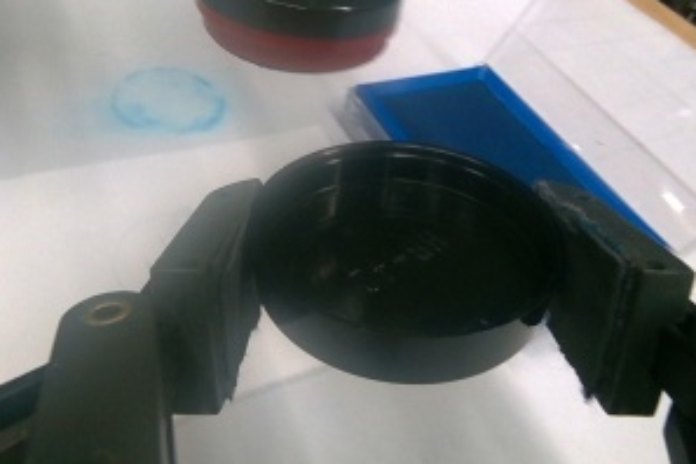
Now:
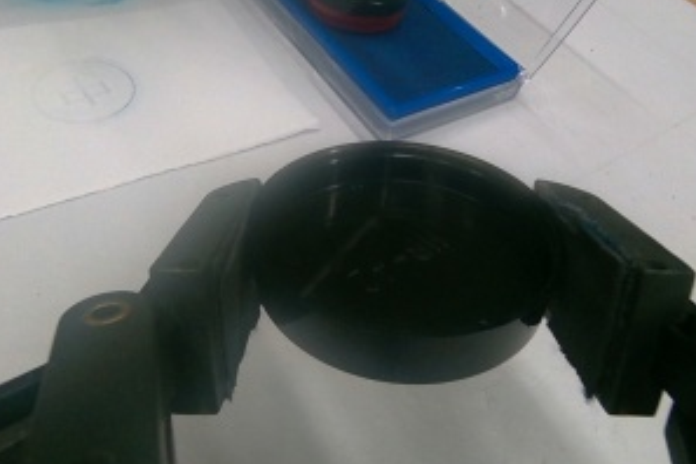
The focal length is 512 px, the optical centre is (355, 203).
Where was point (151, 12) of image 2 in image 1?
[246, 144]
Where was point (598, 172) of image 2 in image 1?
out of view
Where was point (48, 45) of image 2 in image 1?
[132, 189]
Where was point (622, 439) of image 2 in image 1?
out of view
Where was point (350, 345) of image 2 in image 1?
on the gripper
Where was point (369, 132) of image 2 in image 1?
hidden
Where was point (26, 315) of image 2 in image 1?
out of view
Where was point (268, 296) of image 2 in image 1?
on the gripper
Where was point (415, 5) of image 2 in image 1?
[541, 152]
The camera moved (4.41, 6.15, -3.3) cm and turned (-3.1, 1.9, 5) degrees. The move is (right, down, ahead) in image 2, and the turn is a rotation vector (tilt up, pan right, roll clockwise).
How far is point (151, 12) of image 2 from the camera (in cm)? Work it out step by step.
Same point in image 1: (246, 144)
Lens distortion: small
Without the rotation = (246, 144) rotated by (3.1, -1.9, -5) degrees = (221, 126)
Parallax in y = 126 - 12 = 114 px
Pixels from centre = 126 - 203 = -77 px
Depth = (focal length * move down - pixels from centre * move ahead) / parallax = (512 * 6.15 - (-77) * (-3.3)) / 114 = (3148.8 - 254.1) / 114 = 2894.7 / 114 = 25.4 cm
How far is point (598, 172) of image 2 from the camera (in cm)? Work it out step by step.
Same point in image 1: out of view, so can't triangulate
Depth: about 23.7 cm
